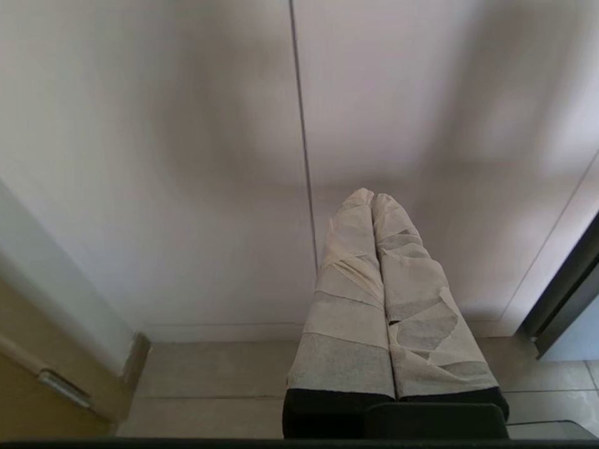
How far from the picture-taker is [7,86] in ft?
1.760

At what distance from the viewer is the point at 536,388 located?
97.3cm

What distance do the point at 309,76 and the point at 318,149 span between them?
0.389 ft

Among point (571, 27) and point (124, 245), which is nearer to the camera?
point (571, 27)

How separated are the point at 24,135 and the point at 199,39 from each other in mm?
298

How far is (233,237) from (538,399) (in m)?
0.853

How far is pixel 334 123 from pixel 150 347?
34.07 inches

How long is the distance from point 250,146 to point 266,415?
69.9 centimetres

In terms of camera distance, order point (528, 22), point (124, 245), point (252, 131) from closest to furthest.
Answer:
point (528, 22) → point (252, 131) → point (124, 245)

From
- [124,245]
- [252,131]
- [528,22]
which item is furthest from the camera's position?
[124,245]

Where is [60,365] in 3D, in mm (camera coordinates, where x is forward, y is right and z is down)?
(787, -442, 264)

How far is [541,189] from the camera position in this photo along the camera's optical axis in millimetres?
649

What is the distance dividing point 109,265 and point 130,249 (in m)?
0.075

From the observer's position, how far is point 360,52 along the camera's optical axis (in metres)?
0.488

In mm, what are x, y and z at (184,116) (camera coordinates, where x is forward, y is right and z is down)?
(568, -155, -146)

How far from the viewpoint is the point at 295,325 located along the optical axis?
102.8cm

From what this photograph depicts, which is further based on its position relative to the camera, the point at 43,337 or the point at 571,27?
the point at 43,337

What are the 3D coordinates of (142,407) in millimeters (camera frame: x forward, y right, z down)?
(1033, -388, 455)

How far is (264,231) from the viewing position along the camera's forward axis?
750 mm

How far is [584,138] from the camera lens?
0.568 m

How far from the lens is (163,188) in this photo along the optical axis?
67.0 cm

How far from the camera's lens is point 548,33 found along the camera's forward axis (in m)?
0.458
